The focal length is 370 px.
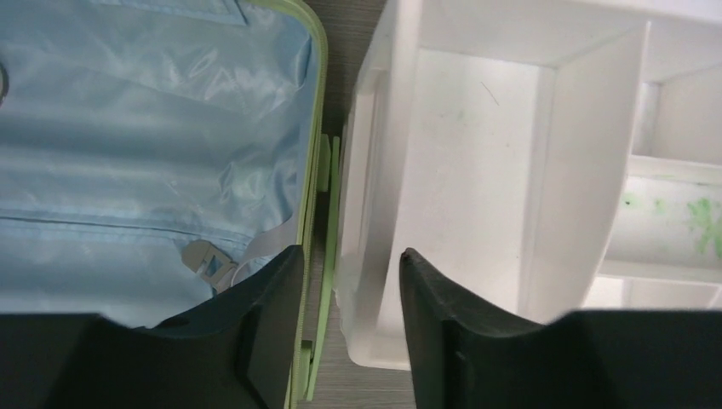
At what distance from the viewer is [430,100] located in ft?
0.629

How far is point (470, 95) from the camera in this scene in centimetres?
19.7

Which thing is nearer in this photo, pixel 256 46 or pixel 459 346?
pixel 459 346

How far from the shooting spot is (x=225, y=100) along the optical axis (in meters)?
0.361

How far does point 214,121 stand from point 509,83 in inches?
10.80

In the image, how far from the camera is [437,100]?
0.632 ft

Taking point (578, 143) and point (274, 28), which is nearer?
point (578, 143)

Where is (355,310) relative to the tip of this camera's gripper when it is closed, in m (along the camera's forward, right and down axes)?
(0.010, 0.003, 0.026)

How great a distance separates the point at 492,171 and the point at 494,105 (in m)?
0.036

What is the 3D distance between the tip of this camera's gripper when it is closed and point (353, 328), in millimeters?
38

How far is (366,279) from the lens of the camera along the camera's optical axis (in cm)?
15.2

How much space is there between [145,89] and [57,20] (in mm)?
89

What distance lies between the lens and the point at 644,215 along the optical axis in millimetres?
212

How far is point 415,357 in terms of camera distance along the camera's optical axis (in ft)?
0.368

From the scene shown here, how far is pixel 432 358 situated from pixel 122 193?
0.369m

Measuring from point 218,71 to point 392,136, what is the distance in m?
0.292

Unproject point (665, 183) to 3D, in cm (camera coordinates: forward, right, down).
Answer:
(21.1, 17.9, -1.5)

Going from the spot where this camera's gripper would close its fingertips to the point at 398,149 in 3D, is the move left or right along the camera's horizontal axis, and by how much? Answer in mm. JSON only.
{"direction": "right", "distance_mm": 18}

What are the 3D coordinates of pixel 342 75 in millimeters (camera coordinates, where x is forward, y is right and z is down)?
(378, -14, -137)

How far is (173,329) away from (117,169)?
350mm

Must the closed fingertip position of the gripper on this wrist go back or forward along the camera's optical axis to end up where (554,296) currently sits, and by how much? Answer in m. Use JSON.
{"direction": "forward", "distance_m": 0.034}

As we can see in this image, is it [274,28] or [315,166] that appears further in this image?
[274,28]

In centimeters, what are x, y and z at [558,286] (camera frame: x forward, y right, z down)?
(18.1, 10.0, 3.8)

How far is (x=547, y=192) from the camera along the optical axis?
197mm

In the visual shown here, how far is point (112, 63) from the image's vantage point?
0.351 m

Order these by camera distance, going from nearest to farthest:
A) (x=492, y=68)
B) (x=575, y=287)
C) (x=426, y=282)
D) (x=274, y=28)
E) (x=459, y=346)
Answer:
(x=459, y=346) → (x=426, y=282) → (x=575, y=287) → (x=492, y=68) → (x=274, y=28)

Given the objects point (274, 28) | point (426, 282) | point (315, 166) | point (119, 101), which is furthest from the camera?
point (119, 101)
